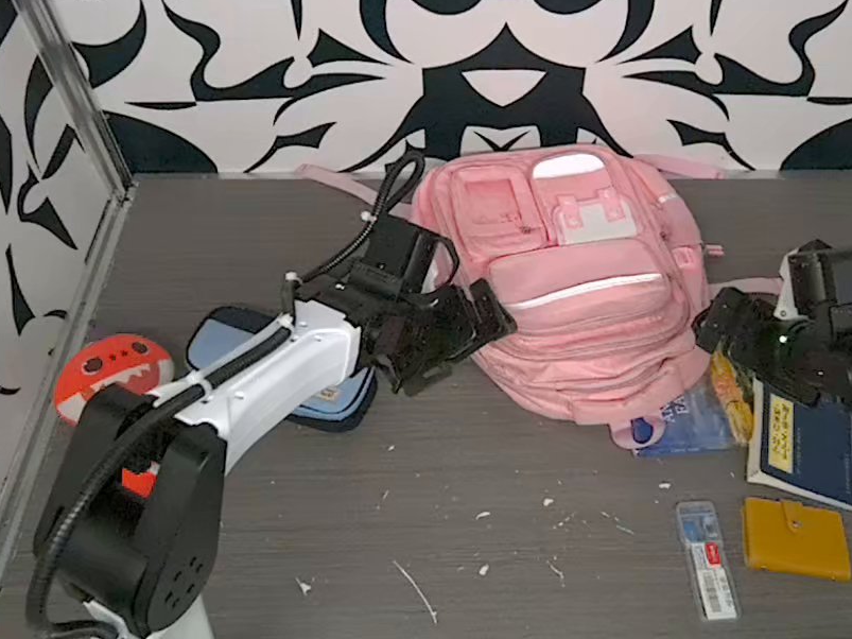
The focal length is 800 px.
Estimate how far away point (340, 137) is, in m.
1.24
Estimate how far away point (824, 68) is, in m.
1.16
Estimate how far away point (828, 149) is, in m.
1.25
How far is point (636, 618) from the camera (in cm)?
82.8
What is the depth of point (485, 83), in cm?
117.1
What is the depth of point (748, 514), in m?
0.89
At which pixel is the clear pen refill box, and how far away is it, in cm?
(706, 555), 85.7 cm
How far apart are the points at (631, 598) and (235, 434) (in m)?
0.52
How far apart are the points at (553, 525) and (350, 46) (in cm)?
68.5
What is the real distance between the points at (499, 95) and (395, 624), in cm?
71.8
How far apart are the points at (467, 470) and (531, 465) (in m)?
0.07
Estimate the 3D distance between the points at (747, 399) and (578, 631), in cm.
34.8
